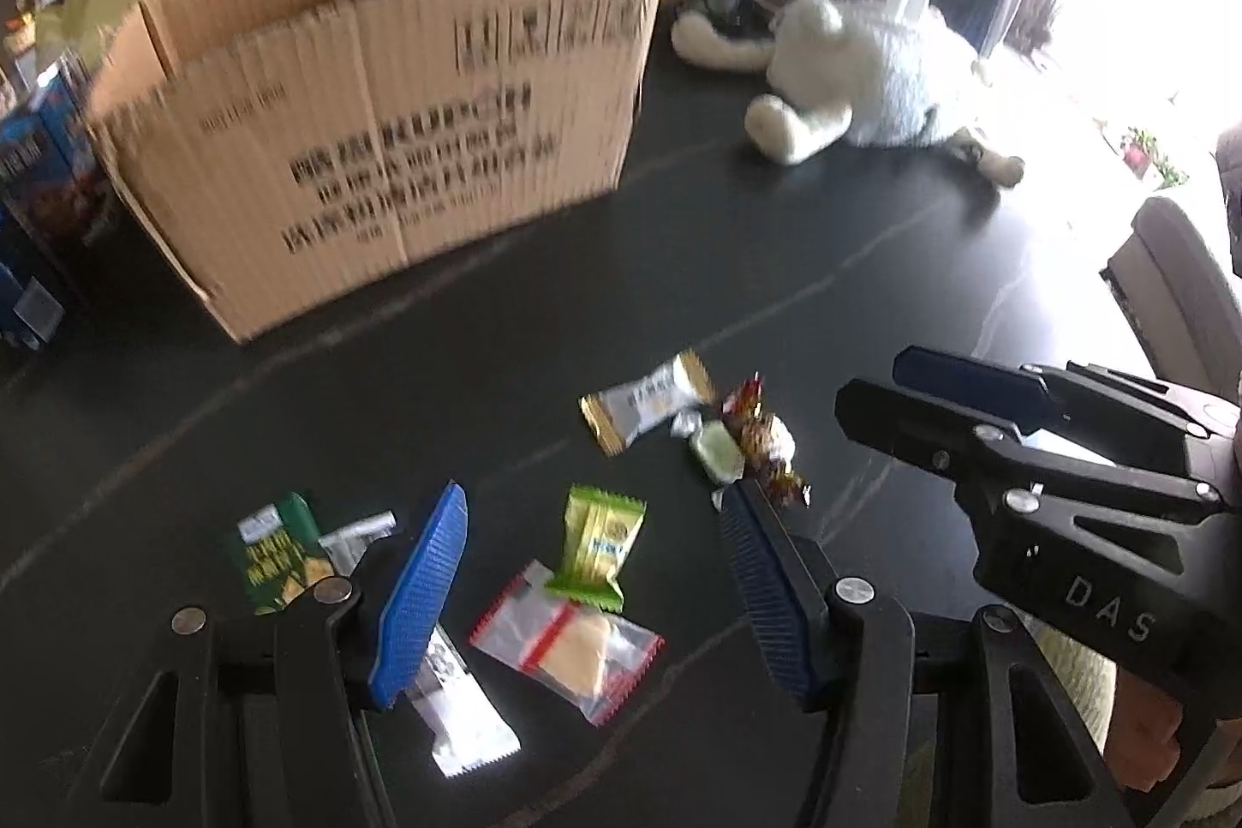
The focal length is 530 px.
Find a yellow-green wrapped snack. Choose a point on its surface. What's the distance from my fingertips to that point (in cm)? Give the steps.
Where the fingertips would meet: at (593, 491), depth ≈ 13.1 cm
Yellow-green wrapped snack: at (601, 544), depth ≈ 19.6 cm
Ahead = object depth - fingertip depth = 19.6 - 13.1 = 6.5 cm
Right of the fingertips ≈ 0.3 cm
Down from the fingertips ≈ 3.9 cm
Distance = sqrt(ahead^2 + right^2 + down^2) = sqrt(6.5^2 + 0.3^2 + 3.9^2) = 7.6 cm
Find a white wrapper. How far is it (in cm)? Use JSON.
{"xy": [464, 724], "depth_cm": 15.4}
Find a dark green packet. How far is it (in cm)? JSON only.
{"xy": [280, 553], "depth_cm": 17.6}
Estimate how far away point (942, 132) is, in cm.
35.6
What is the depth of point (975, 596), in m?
0.203
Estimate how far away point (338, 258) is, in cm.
22.3
